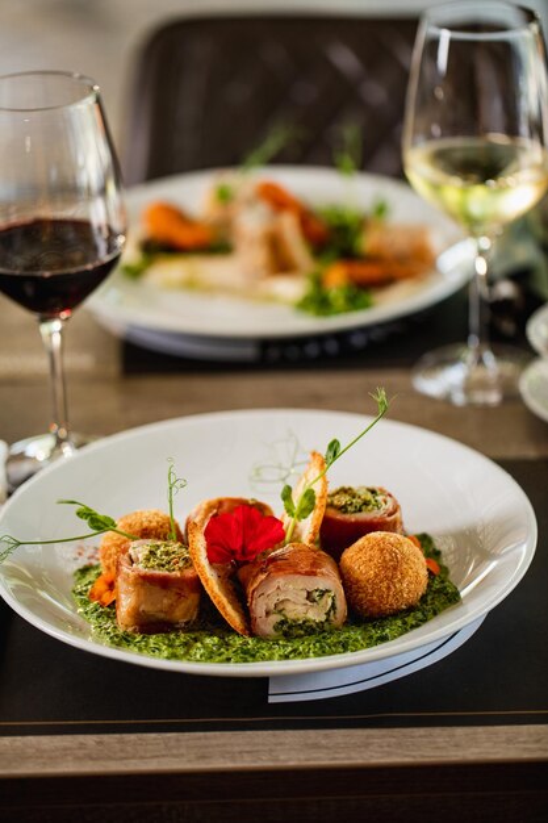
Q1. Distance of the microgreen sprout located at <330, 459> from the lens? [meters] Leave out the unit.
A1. 0.844

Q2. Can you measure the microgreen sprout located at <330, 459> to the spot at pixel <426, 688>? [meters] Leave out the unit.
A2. 0.121

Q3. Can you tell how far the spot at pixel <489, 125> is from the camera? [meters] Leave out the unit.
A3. 1.127

